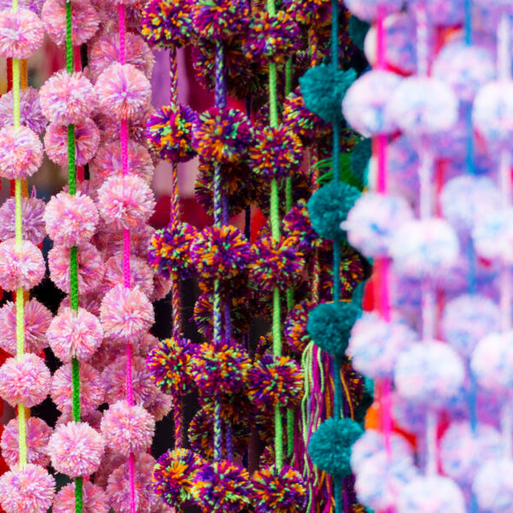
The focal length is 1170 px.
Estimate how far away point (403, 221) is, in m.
0.859
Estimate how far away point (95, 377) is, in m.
1.127
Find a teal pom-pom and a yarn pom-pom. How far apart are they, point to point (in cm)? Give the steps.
Teal pom-pom: at (334, 445), depth ≈ 94.8 cm
Yarn pom-pom: at (428, 374), depth ≈ 83.4 cm
Gap in the image plane ≈ 9.2 cm
Depth gap = 94.8 - 83.4 = 11.4 cm
Straight-line distance = √(gap in the image plane² + depth gap²) = √(9.2² + 11.4²) = 14.6 cm
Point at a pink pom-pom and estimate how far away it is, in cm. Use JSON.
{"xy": [126, 201], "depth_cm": 108.5}
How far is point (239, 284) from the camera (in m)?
1.049
